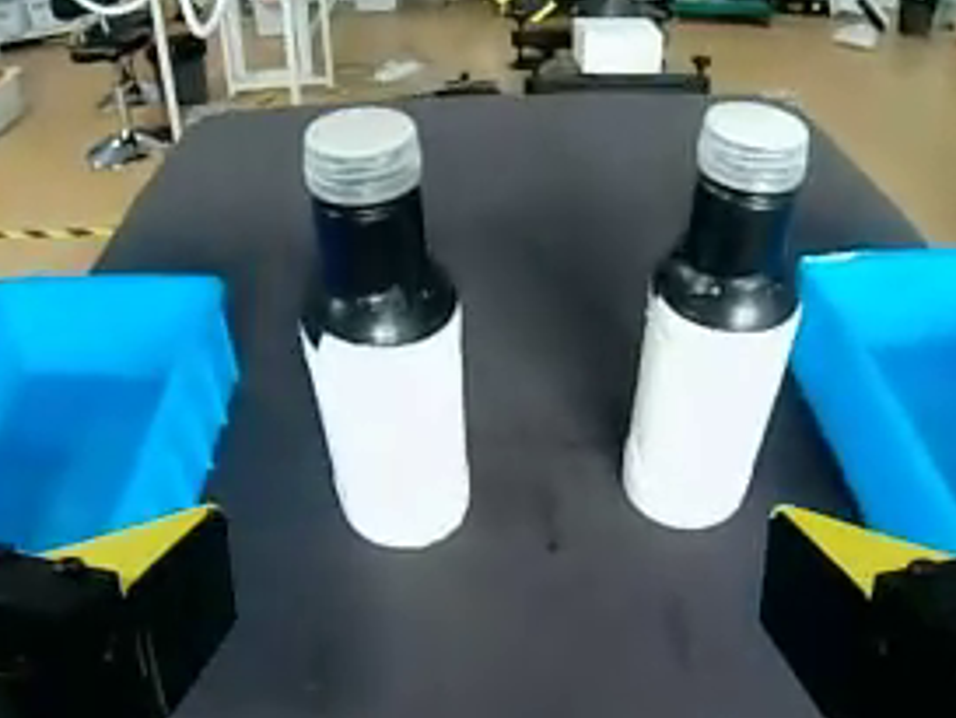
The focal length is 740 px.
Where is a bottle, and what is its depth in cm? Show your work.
Location: (723, 292)
Edge pixels: (648, 298), (791, 334)
Size in pixels = √((791 − 648)² + (334 − 298)²) = 147 px
Actual size ≈ 5.8 cm
Depth = focal length × actual size ÷ size in pixels = 740 × 5.8 ÷ 147 = 29.2 cm
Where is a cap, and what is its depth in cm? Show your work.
Location: (365, 152)
Edge pixels: (306, 157), (418, 157)
Size in pixels = 418 − 306 = 112 px
Actual size ≈ 3.7 cm
Depth = focal length × actual size ÷ size in pixels = 740 × 3.7 ÷ 112 = 24.4 cm
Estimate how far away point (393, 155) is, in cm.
23.2
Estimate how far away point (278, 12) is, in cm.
307.5
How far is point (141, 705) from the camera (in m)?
0.072
